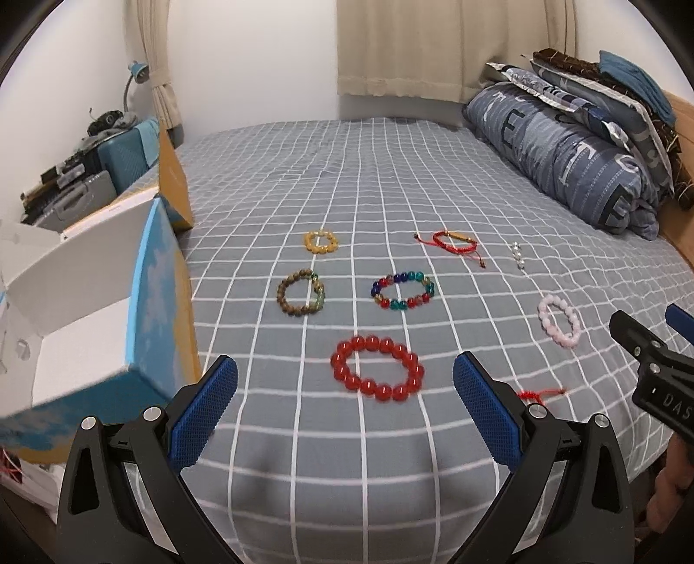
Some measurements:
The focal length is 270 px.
**Depth to pixel (521, 183), please. Answer in a sentence.**
The depth is 25.8 in.

**Depth to pixel (259, 490), please. Answer in a sentence.**
The depth is 5.6 in.

**Depth to pixel (299, 412), please. Answer in a sentence.**
The depth is 7.6 in.

**Depth to pixel (263, 505), please. Answer in a sentence.**
The depth is 5.3 in.

**Depth to pixel (305, 373), please. Answer in a sentence.**
The depth is 8.8 in.

**Depth to pixel (270, 383), please. Answer in a sentence.**
The depth is 8.5 in.

**Work out how far pixel (346, 240) is from the camera's viewpoint. Answer in a sentence.**
Pixel (346, 240) sits about 15.2 in away.

